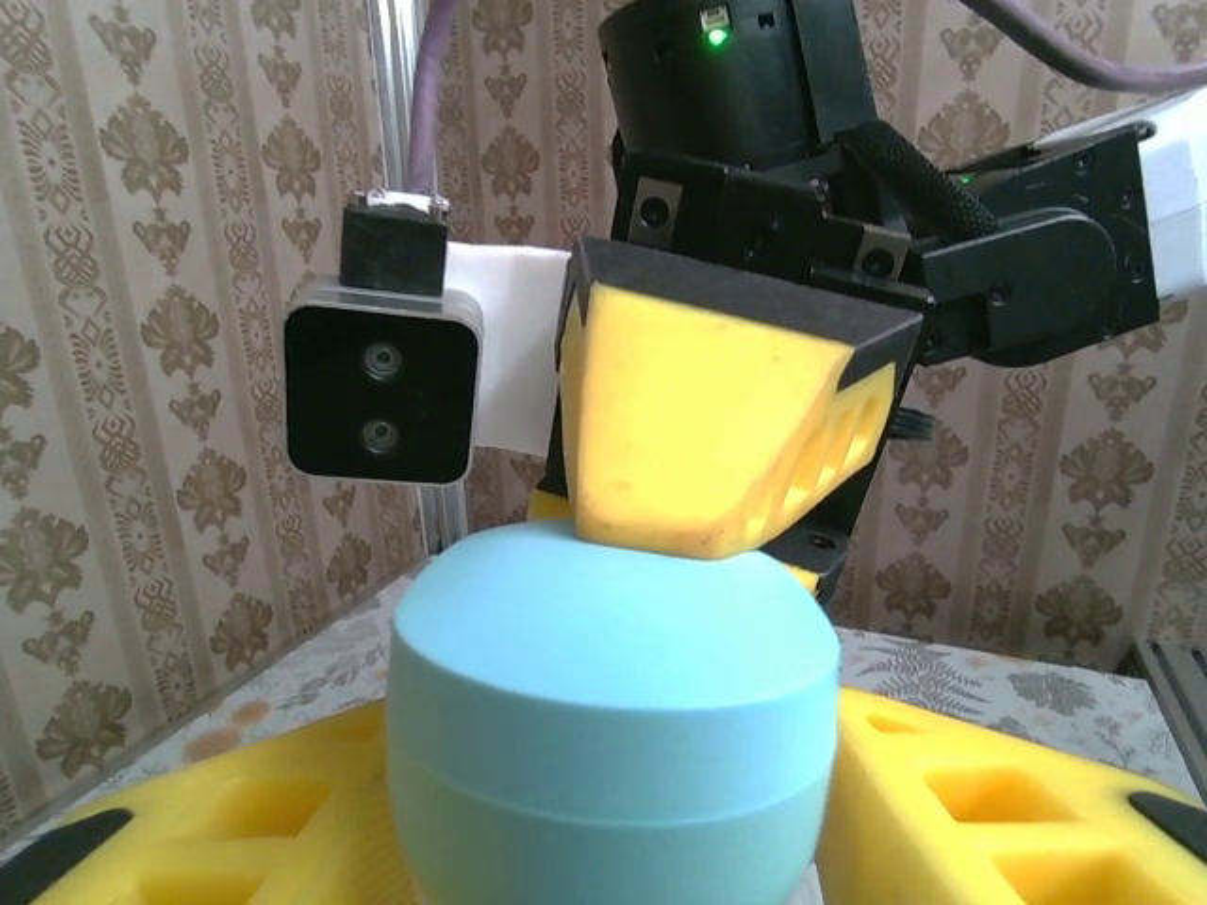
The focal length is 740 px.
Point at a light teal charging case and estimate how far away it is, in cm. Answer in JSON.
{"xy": [613, 717], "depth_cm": 5.1}
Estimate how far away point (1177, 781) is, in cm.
49.1
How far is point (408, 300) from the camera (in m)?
0.159
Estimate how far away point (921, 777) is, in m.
0.065
